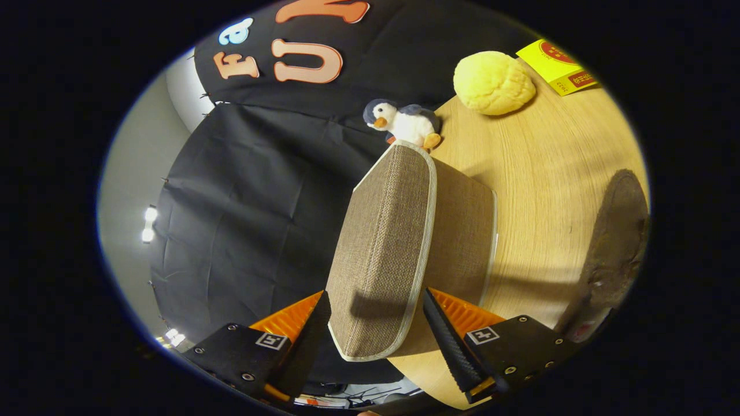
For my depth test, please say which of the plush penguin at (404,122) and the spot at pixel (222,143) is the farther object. the spot at pixel (222,143)
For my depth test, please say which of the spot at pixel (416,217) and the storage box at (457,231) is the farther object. the storage box at (457,231)
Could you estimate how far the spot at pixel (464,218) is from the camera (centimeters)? about 21.0 centimeters
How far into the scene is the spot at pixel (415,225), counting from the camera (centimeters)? about 16.4 centimeters
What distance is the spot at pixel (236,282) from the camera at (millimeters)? about 717 millimeters
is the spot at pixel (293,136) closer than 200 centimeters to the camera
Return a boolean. true
